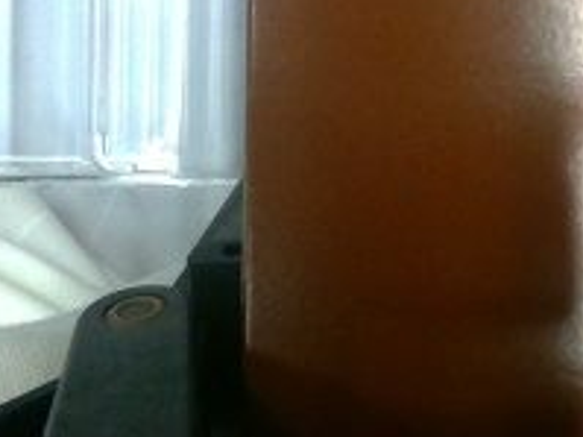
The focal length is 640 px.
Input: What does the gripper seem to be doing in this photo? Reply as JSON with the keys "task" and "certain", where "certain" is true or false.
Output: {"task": "holding or closing in on an object right in front of the camera", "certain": false}
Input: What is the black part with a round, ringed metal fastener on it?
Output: It looks like part of the gripper, probably a joint of one of its fingers.
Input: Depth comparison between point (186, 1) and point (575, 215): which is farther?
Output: Point (186, 1)
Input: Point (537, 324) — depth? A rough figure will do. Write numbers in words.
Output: Six centimetres
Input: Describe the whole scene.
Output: A smooth brown surface with a straight left edge fills the right side of the view, very close to the camera. Black gripper parts sit against it at the lower left. Behind them are some folded whitish fabric and a clear, shiny plastic-looking object.
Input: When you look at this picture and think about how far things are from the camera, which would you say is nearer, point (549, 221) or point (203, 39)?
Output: Point (549, 221)
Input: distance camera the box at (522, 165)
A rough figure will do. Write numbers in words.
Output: Six centimetres
